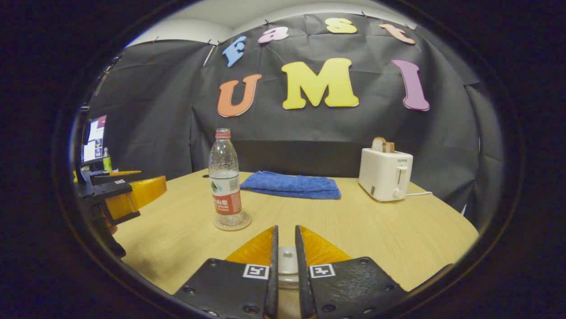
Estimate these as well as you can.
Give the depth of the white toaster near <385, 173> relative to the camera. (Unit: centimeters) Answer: 34.0 cm
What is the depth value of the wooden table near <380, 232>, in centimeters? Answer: 21.9 cm
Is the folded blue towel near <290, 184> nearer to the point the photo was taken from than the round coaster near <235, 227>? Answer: No
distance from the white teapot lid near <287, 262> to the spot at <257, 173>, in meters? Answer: 0.563 m
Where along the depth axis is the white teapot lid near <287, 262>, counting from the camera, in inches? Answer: 2.8 in
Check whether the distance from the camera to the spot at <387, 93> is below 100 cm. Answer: Yes
